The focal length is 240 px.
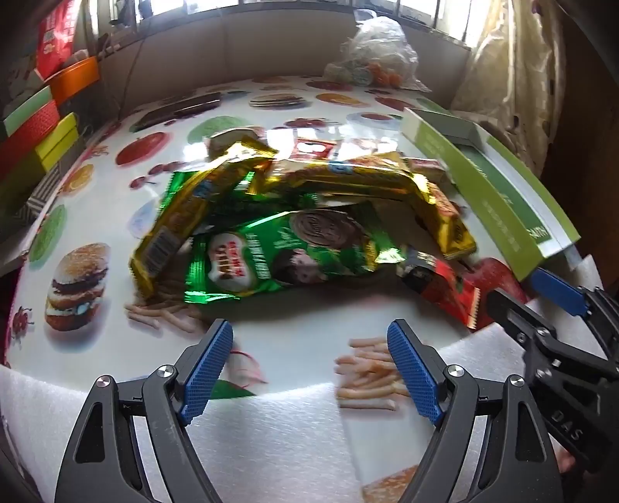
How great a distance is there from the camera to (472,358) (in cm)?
10.6

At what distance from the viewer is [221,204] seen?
0.496ft

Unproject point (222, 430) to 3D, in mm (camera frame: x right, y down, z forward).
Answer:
(-41, 82, 87)

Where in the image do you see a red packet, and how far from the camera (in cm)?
(444, 286), 12.4 cm

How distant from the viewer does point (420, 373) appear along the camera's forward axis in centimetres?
7.4

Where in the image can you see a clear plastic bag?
(374, 50)

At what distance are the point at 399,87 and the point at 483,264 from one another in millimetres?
504

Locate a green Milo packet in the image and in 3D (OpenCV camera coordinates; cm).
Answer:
(278, 250), at (-1.7, -0.5, 13.2)

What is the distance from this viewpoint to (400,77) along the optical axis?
38.6cm

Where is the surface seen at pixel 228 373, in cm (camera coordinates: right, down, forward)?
(-4.1, 5.9, 10.8)

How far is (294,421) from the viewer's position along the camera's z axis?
94 mm

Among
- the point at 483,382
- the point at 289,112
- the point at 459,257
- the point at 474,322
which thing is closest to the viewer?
the point at 483,382

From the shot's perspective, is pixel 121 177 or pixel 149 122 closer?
pixel 121 177

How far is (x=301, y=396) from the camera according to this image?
0.10 metres

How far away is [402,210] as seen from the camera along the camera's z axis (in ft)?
0.58

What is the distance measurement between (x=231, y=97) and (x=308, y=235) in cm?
37.2

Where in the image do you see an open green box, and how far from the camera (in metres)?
(484, 190), 0.165 metres

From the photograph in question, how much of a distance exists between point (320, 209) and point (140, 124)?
398 mm

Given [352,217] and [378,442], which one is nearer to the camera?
[378,442]

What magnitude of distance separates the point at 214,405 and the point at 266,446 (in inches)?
1.28

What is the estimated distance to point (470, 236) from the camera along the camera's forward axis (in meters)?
0.15
